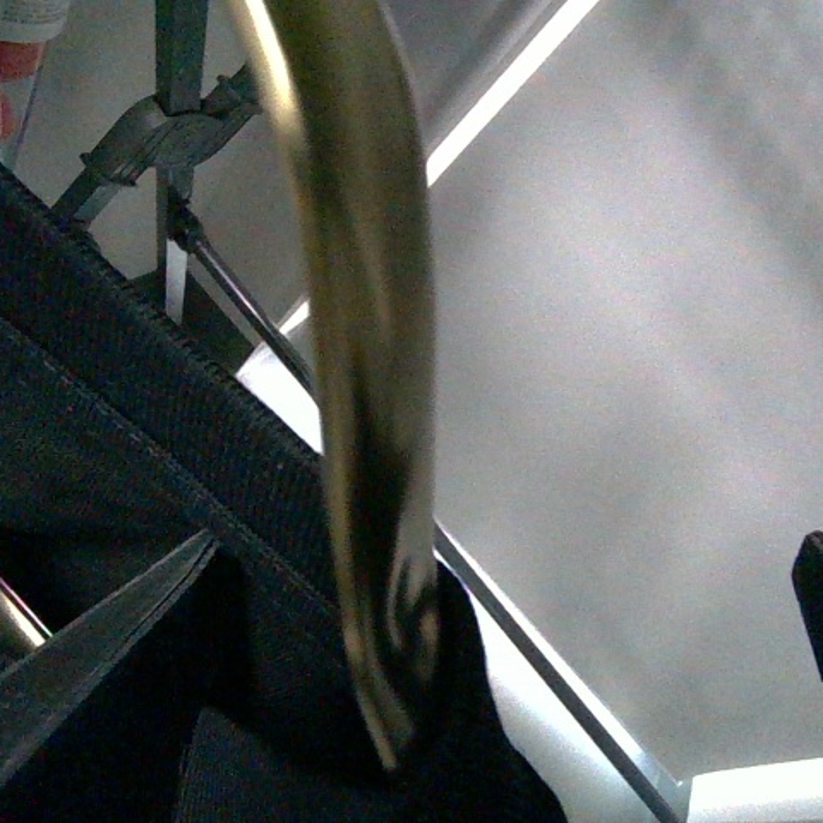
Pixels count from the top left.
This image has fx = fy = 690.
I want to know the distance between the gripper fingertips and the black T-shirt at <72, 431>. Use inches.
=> 2.6
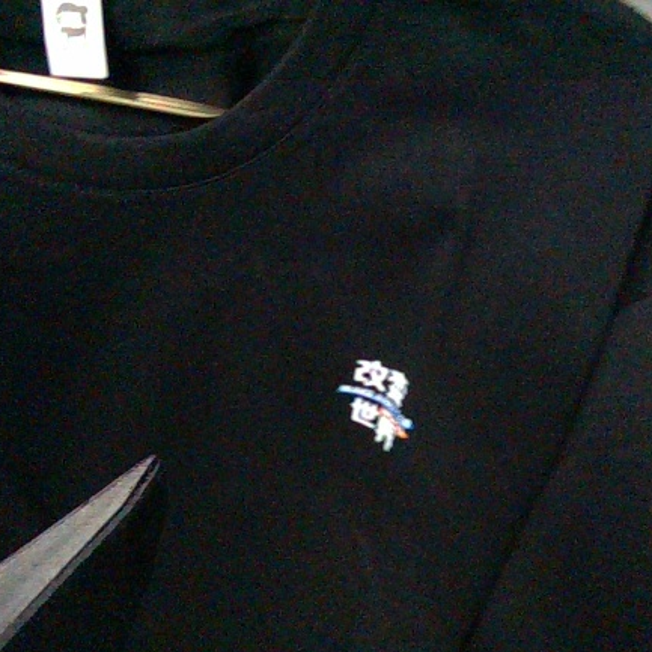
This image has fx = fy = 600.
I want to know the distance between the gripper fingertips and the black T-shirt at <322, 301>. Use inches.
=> 5.8
